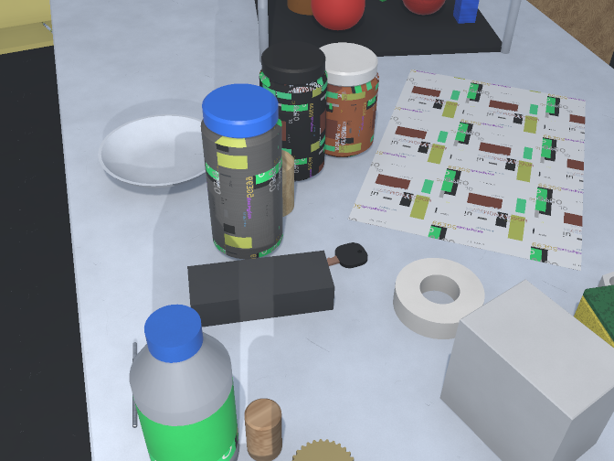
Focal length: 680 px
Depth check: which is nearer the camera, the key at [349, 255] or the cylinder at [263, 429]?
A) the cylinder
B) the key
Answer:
A
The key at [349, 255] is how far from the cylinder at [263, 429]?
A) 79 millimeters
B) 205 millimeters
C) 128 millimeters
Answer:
B
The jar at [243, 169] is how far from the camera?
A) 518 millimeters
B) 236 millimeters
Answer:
A
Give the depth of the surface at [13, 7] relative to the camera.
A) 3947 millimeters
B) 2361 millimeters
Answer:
B
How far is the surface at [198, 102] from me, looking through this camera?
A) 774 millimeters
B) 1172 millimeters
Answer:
A
